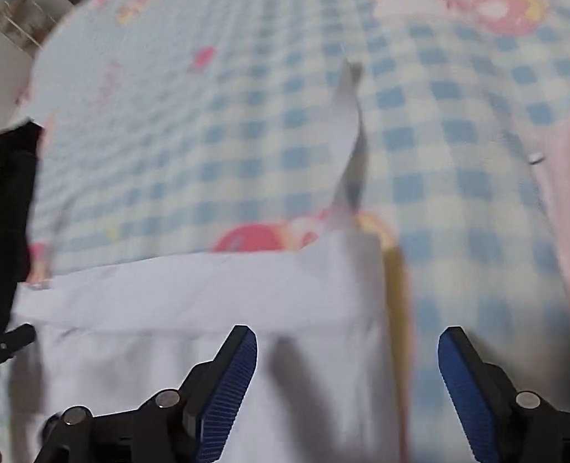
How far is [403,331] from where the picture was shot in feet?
0.41

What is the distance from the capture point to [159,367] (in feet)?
0.58

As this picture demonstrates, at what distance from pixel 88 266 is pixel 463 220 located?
0.28m

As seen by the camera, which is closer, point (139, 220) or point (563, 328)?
point (563, 328)

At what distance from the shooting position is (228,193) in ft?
0.66

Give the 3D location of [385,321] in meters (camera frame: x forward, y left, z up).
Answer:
(0.128, -0.039, -0.036)

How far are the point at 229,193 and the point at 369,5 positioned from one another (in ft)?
0.58

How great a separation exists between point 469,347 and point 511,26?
196 millimetres

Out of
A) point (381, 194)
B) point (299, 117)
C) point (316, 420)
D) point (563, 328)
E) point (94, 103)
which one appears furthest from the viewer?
point (94, 103)

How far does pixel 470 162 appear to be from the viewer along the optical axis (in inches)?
5.38

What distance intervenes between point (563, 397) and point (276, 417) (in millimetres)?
118

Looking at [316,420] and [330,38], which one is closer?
[316,420]

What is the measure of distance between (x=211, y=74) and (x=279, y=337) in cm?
22.7

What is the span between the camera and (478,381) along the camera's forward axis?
0.07 meters

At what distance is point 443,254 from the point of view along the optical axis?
128mm

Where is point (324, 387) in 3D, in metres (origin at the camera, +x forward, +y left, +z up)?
(0.126, -0.014, -0.062)

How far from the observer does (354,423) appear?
11.4 centimetres

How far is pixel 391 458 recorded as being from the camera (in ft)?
0.34

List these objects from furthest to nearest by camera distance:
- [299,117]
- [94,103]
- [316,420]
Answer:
[94,103], [299,117], [316,420]

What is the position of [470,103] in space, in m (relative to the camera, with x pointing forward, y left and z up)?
(0.148, -0.092, 0.068)

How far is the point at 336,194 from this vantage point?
164 millimetres

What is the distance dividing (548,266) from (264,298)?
4.89 inches
